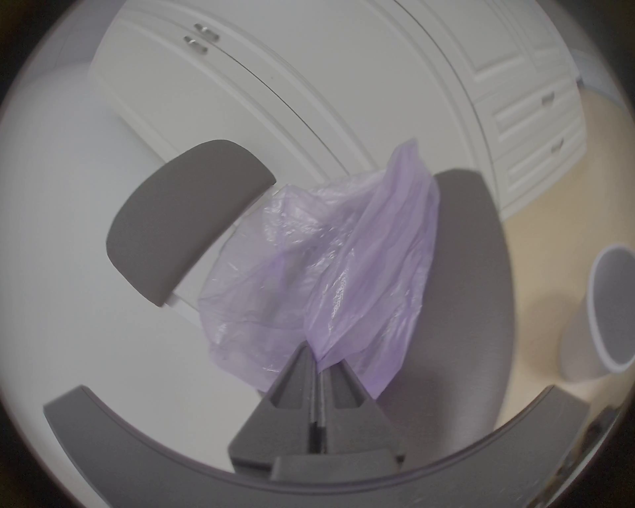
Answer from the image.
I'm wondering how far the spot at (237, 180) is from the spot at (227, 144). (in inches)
About 4.4 inches.
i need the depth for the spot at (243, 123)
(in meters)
Its depth is about 0.359 meters.
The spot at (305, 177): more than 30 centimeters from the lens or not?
yes
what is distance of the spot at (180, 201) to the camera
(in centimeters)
Maybe 26.5 centimeters.
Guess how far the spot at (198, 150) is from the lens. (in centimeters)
The spot at (198, 150) sits about 30.3 centimeters away.
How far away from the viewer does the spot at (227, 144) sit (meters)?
Around 0.343 meters.
